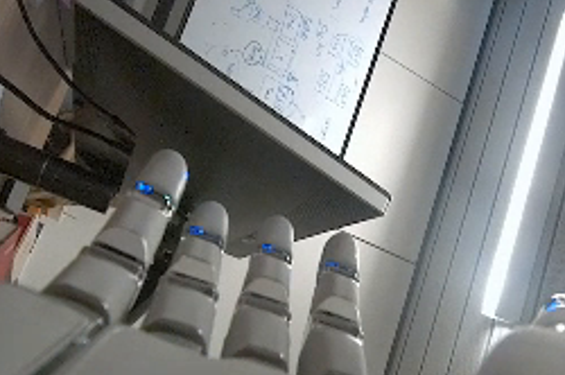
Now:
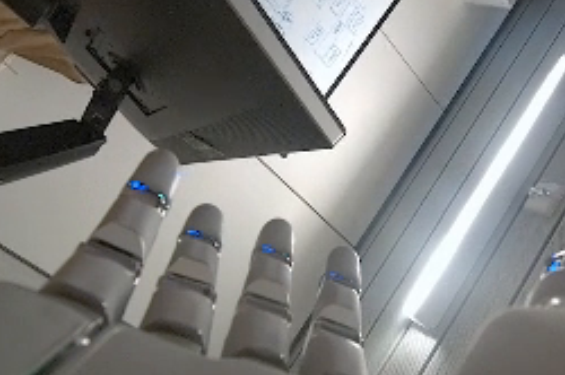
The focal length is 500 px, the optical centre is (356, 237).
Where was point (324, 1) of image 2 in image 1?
[321, 48]
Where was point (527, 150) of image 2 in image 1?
[558, 115]
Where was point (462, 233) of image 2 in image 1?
[518, 219]
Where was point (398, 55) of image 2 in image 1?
[404, 68]
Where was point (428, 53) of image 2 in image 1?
[431, 55]
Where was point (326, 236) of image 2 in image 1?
[385, 261]
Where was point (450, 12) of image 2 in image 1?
[441, 9]
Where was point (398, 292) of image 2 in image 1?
[474, 287]
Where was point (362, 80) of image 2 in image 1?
[377, 104]
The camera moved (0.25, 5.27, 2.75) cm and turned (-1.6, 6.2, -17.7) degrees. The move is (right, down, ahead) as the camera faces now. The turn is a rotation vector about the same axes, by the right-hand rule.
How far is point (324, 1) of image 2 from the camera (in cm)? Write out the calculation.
Match in image 1: (321, 48)
Lens distortion: small, but non-square pixels can throw off triangulation
Depth ≈ 203.7 cm
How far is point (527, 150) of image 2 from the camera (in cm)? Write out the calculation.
Match in image 1: (558, 115)
Lens distortion: small, but non-square pixels can throw off triangulation
Depth ≈ 197.0 cm
